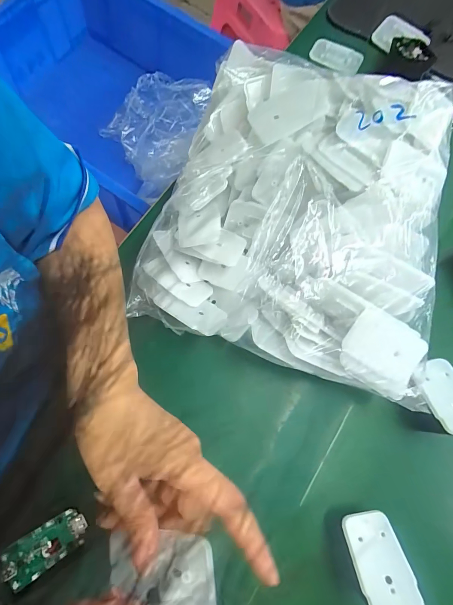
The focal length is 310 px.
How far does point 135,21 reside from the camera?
2.296 ft

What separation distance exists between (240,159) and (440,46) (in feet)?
1.354

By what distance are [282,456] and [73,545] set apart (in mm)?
202

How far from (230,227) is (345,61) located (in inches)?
12.74

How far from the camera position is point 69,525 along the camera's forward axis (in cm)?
23.0

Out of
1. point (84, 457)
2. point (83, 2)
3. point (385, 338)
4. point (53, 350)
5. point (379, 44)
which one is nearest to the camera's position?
point (84, 457)

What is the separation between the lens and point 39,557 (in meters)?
0.213

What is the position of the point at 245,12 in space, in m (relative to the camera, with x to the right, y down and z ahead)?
(0.039, -0.741, 0.891)

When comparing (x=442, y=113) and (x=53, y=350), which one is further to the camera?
(x=442, y=113)

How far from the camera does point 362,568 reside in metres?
0.251

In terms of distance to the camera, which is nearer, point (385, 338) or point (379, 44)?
point (385, 338)

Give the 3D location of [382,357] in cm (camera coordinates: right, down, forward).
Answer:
(13.3, 5.1, 28.7)

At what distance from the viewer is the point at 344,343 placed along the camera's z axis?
28.5cm

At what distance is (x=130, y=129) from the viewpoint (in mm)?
691

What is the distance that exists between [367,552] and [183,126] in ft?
2.343

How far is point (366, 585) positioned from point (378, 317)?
0.705 ft

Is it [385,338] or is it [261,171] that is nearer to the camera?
[385,338]

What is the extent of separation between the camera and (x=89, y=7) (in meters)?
0.699

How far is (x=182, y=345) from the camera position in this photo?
30.6 centimetres

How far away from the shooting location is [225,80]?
1.173ft

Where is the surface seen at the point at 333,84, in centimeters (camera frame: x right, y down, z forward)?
(10.2, -21.3, 34.8)

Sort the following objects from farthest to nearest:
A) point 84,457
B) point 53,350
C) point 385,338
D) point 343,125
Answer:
point 343,125 → point 385,338 → point 53,350 → point 84,457

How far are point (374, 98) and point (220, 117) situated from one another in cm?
14.4
